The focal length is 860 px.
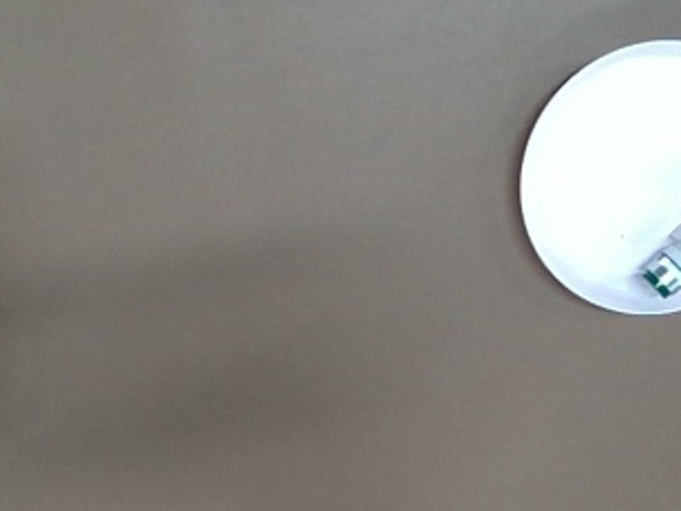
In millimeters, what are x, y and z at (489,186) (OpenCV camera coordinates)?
(104, -47, 604)

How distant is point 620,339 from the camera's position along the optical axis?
0.622 meters

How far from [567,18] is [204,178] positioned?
269 mm

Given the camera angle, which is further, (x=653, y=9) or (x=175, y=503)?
(x=175, y=503)

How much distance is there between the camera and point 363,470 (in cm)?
64.2

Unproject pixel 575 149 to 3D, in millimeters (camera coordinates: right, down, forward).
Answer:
(161, -72, 593)

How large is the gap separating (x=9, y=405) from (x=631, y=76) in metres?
0.504

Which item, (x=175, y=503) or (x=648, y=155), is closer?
(x=648, y=155)

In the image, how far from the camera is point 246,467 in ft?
2.107

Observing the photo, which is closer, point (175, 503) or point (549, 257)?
point (549, 257)

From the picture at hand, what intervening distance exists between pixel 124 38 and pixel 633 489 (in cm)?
49.5

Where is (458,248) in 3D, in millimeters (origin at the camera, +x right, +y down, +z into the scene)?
(84, -4, 612)

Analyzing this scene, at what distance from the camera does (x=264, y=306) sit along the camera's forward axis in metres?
0.620

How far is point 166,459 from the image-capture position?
642mm

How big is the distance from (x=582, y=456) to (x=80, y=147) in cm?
43.0

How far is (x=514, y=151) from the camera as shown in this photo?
0.599 metres

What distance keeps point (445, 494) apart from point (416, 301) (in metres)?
0.153

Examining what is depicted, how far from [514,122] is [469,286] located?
11.8 centimetres

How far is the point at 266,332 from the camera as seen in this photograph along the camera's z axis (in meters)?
0.624

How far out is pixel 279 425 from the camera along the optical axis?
0.636 metres

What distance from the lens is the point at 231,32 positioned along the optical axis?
58.7 cm
